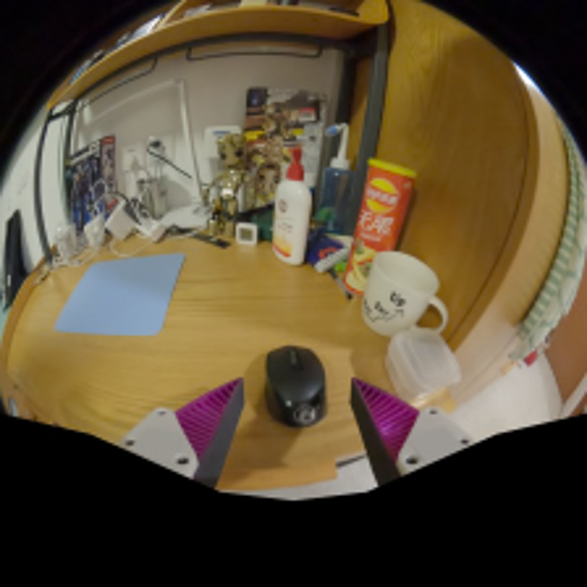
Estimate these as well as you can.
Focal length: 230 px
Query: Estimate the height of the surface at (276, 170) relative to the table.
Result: 127 mm
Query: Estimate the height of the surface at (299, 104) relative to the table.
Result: 311 mm
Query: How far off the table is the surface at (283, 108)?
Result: 294 mm
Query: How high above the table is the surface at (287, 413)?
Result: 30 mm
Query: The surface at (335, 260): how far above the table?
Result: 23 mm
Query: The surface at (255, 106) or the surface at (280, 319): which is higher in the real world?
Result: The surface at (255, 106)
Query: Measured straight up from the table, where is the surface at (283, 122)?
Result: 256 mm
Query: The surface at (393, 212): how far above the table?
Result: 148 mm
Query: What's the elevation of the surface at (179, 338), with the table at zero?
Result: 0 mm
